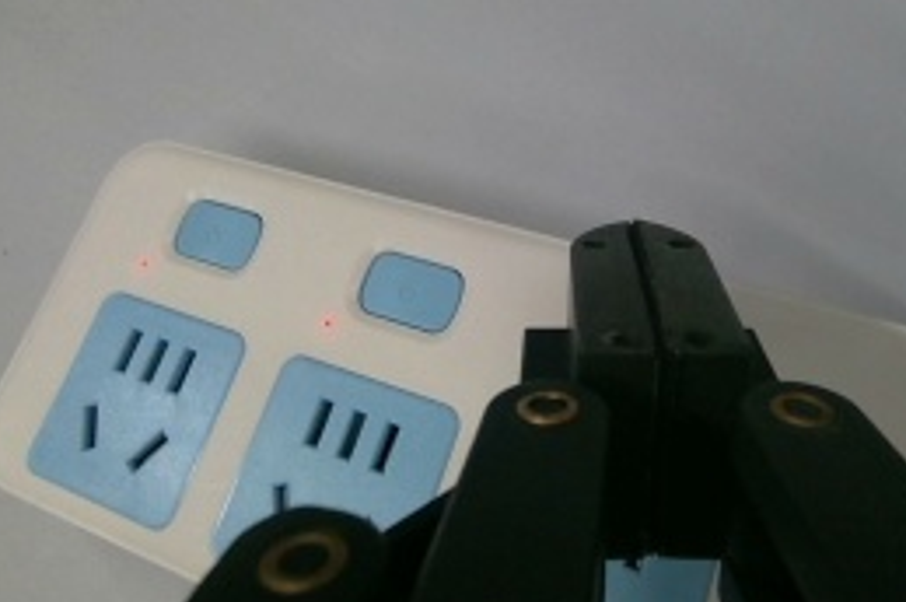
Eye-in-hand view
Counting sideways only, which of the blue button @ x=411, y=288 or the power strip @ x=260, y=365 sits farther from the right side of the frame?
the power strip
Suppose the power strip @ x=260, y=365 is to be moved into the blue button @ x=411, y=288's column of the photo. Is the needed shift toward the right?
yes
